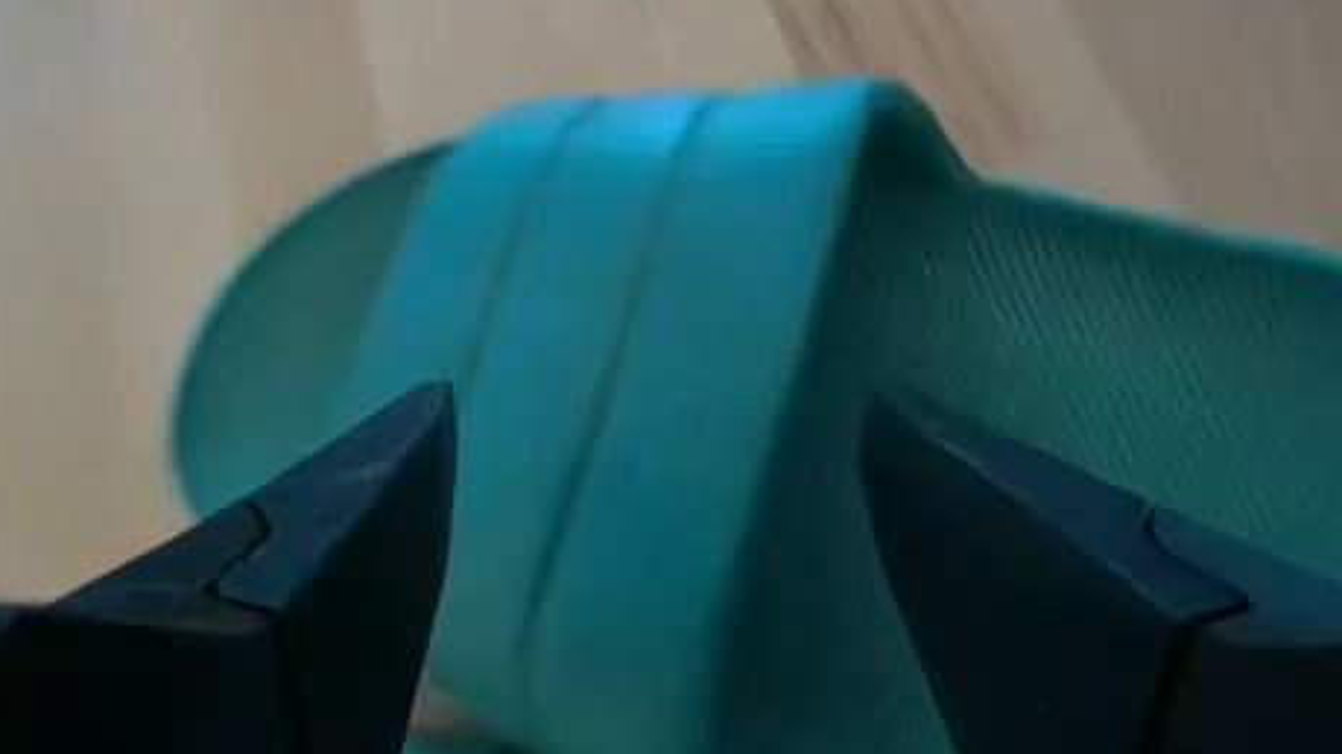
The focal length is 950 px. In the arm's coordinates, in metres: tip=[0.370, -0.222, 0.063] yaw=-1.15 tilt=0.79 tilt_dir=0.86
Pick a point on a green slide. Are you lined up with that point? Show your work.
Green slide: pixel (668, 264)
Spot straight below the gripper: (764, 499)
Error right in the picture ~ 0.000 m
Error up in the picture ~ 0.025 m
Picture right, in the arm's axes = (cos(yaw), sin(yaw)) = (cos(-1.15), sin(-1.15)) = (0.408, -0.913)
Picture up, in the arm's axes = (-sin(yaw), cos(yaw)) = (0.913, 0.408)
Move = error right * picture right + error up * picture up = 0.000 * (0.408, -0.913) + 0.025 * (0.913, 0.408) = (0.023, 0.010) m
New position = tip + move = (0.370, -0.222) + (0.023, 0.010) = (0.393, -0.212) m
Distance to move = sqrt(0.023**2 + 0.010**2) = 0.025 m
Lined up (within 0.02 m)? 0.025 >= 0.02, so no
